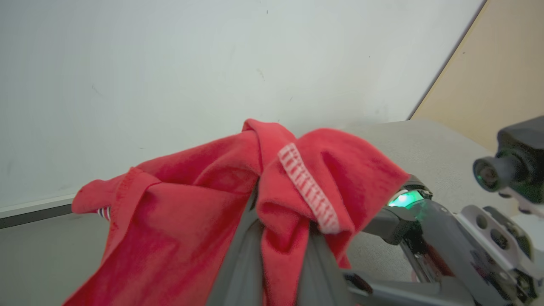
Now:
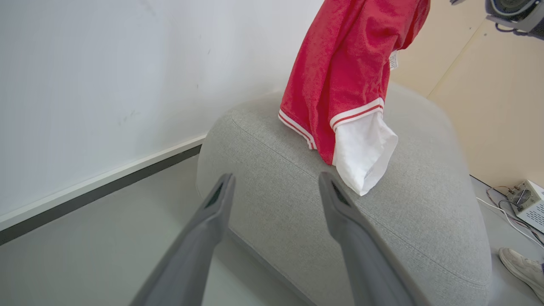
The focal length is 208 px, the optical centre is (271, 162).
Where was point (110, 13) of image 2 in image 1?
[239, 80]
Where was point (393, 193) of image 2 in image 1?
hidden
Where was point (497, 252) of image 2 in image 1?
out of view
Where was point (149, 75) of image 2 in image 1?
[251, 114]
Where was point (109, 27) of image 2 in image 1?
[237, 87]
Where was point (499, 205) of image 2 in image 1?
out of view
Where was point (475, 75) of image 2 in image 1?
out of view
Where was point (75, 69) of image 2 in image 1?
[216, 108]
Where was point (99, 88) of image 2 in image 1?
[224, 119]
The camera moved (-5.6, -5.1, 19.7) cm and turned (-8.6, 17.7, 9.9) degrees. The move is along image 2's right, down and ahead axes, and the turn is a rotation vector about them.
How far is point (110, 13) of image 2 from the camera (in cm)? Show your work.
Same point in image 1: (239, 80)
Lens distortion: too large to triangulate
Depth ≈ 34.3 cm
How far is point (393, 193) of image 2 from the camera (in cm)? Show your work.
Same point in image 1: hidden, so can't triangulate
Depth ≈ 32.8 cm
